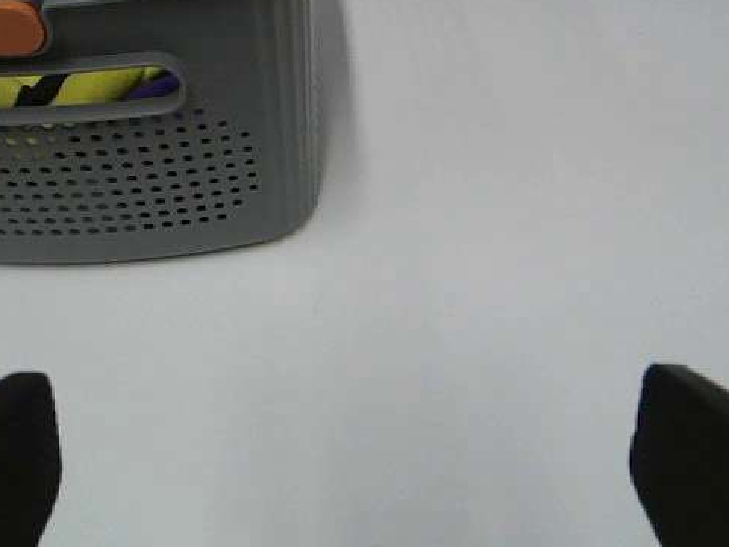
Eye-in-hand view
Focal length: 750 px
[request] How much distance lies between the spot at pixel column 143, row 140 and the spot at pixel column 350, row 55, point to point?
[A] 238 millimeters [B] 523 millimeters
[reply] A
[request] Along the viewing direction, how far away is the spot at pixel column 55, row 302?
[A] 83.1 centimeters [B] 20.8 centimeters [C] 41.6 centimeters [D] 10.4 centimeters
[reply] C
